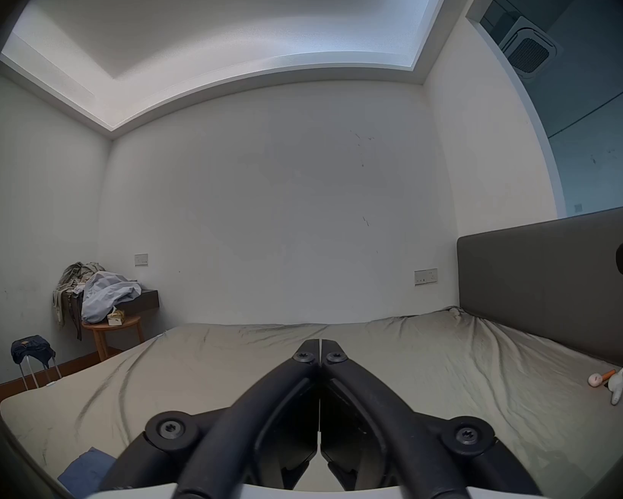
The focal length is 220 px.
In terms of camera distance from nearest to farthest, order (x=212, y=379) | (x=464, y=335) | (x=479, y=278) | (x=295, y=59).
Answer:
(x=212, y=379), (x=464, y=335), (x=479, y=278), (x=295, y=59)

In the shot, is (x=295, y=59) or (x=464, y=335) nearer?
(x=464, y=335)

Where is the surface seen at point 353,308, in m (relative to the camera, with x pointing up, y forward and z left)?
(-0.377, 1.337, -0.267)

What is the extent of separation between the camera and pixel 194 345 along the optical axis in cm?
99.4

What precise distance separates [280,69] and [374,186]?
1193 millimetres

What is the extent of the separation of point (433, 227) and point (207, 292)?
1.631 meters

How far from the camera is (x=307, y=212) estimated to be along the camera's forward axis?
1.381 metres

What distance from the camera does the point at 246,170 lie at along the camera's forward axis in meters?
1.421

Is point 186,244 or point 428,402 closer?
point 428,402

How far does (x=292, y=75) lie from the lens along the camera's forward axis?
1335 mm

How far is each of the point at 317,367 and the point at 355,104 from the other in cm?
177.4

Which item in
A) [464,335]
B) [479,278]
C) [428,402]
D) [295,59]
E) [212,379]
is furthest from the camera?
[295,59]

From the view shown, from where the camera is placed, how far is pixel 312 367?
0.081 meters

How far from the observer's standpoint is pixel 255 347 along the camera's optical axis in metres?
1.007

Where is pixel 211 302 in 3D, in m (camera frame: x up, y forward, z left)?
(-0.370, 1.399, 0.704)

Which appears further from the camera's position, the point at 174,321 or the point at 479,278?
the point at 174,321

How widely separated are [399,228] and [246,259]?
1.030 m

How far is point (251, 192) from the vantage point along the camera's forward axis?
141.1 centimetres

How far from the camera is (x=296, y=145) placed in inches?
55.33

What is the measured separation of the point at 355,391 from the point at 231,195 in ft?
5.020

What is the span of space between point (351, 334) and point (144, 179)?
2042 mm

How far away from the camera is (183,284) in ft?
4.656

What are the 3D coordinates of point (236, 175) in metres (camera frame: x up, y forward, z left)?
(0.520, 1.425, 0.540)
